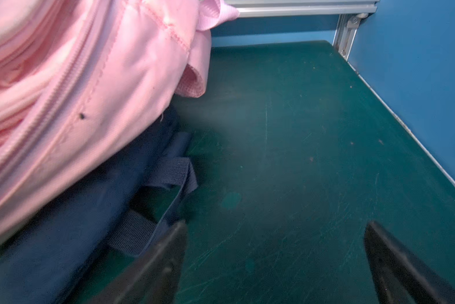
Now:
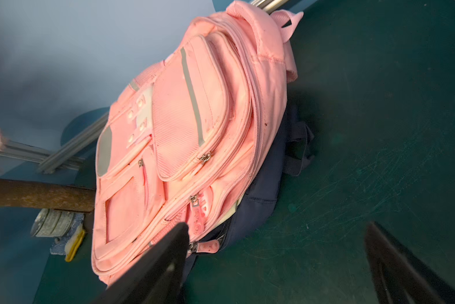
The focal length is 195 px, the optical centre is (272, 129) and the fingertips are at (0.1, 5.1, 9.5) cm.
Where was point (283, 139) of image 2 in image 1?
[135, 176]
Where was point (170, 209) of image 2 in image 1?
out of view
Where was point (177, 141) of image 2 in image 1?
out of view
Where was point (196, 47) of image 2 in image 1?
out of view
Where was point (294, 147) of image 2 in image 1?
[155, 197]
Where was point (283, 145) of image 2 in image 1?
[132, 186]
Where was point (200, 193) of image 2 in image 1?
out of view
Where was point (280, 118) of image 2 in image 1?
[138, 125]
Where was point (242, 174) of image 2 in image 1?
out of view
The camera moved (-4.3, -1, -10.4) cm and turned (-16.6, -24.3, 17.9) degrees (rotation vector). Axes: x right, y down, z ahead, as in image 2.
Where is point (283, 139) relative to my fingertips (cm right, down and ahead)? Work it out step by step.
Same point in image 1: (135, 176)
Lens distortion: small
With the camera's turn undone = (135, 176) rotated by (16.6, 24.3, -17.9) degrees = (245, 137)
Parallax in x = 245 − 283 = -38 px
Pixels from centre = 245 − 272 = -27 px
Depth = (focal length × move right − pixels from centre × move ahead) ÷ parallax = (195 × (-4.3) − (-27) × (-10.4)) ÷ (-38) = (-838.5 − 280.8) ÷ (-38) = -1119.3 ÷ (-38) = 29.5 cm
Right of the camera = (x − centre x) × depth ÷ focal length = (283 − 272) × 29.5 ÷ 195 = 1.7 cm
Down from the camera = (y − centre y) × depth ÷ focal length = (139 − 129) × 29.5 ÷ 195 = 1.5 cm
From the fingertips = (right, down, depth) − fingertips = (1.7, 1.5, 29.5) − (0.1, 5.1, 9.5) = (1.6, -3.6, 20.0) cm
Between the fingers? no
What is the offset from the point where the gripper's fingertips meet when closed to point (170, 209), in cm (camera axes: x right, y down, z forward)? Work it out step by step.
Same point in image 1: out of view, so can't triangulate
Depth by eye ≈ 25.2 cm
Right of the camera ≈ -13.2 cm
Down from the camera ≈ 9.7 cm
From the fingertips = (right, down, depth) − fingertips = (-13.2, 9.7, 25.2) − (0.1, 5.1, 9.5) = (-13.3, 4.6, 15.7) cm
Between the fingers? no
